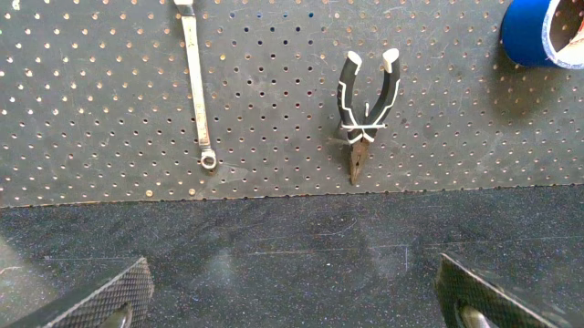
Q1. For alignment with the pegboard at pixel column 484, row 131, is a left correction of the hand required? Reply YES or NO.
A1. NO

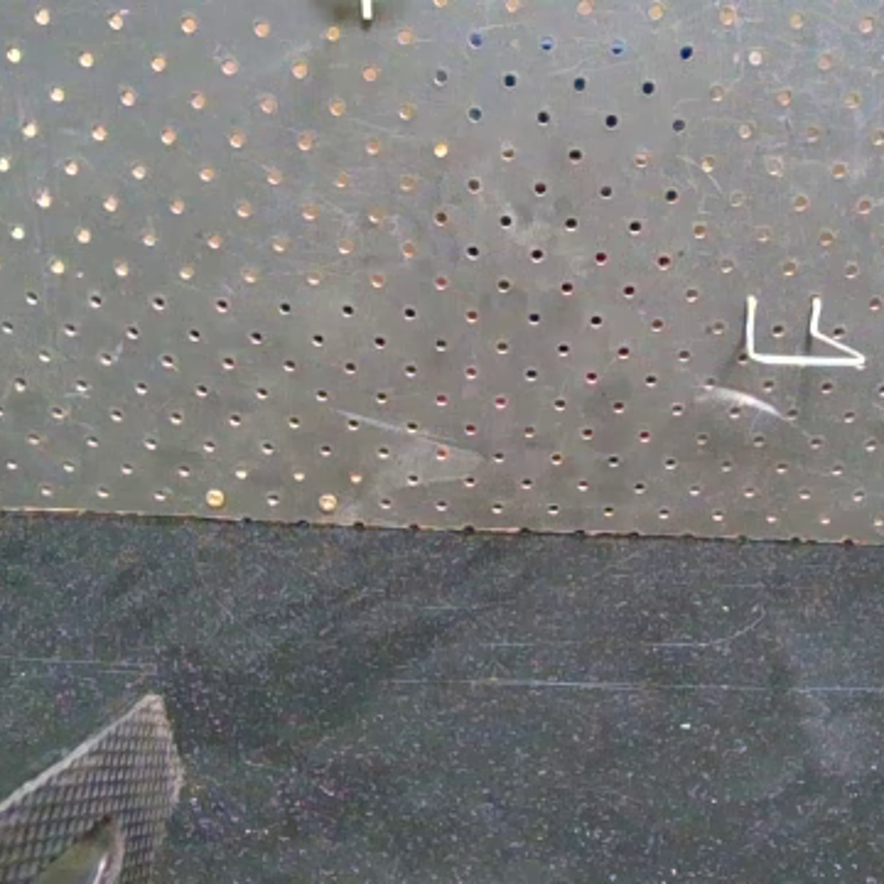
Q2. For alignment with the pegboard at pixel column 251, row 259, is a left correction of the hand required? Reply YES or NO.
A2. YES

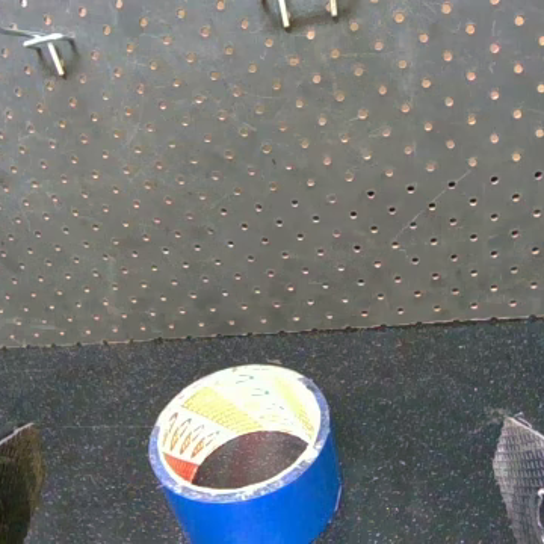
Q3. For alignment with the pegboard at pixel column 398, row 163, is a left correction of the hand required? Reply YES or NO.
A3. NO

